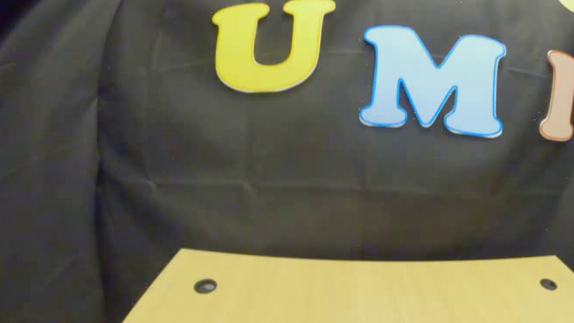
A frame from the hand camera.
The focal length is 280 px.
Less than 34 cm between the lens and the worktop at (369, 292)? Answer: no
I want to know how far point (334, 314) is from the camera. Answer in a sentence. Answer: Looking through the camera, point (334, 314) is about 47.6 cm away.
please estimate depth for point (531, 265)
Answer in a sentence. Answer: The distance between the lens and point (531, 265) is 51.4 cm.
From where this photo was taken, how far away is point (329, 176)? Answer in a sentence. Answer: The scene depth at point (329, 176) is 72.7 cm.
